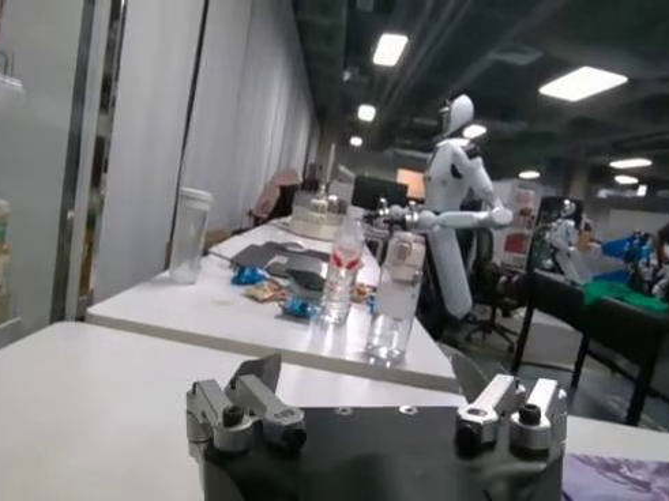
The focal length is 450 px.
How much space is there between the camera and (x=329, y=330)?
809 mm

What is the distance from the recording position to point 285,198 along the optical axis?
17.224ft

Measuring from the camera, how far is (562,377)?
330.9cm

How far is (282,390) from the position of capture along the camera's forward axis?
541 millimetres

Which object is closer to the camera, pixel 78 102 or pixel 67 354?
pixel 67 354

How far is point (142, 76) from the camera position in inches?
93.79

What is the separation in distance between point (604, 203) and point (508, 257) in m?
2.599

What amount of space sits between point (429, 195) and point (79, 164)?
1.636m

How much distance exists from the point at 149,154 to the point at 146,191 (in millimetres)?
213

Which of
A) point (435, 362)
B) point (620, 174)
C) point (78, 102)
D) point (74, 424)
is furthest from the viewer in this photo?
point (620, 174)

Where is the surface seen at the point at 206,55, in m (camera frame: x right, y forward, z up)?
(-0.914, 3.230, 1.394)

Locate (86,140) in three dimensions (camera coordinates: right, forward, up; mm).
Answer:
(-1057, 1924, 467)

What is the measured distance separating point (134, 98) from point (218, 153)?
4.883 ft

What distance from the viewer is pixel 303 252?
1.676 m

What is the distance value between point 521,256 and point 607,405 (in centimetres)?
265.0

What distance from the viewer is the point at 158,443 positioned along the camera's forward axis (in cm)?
39.6

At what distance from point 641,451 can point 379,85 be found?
276.44 inches

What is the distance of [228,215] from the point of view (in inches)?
174.28

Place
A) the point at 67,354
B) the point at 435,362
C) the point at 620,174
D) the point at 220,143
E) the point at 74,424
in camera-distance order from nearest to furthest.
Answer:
the point at 74,424, the point at 67,354, the point at 435,362, the point at 220,143, the point at 620,174

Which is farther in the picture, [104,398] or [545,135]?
[545,135]

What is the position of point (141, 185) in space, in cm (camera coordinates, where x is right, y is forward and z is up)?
(-109.3, 255.3, 36.5)

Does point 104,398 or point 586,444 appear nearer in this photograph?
point 104,398

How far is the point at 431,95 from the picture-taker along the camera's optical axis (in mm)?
6837
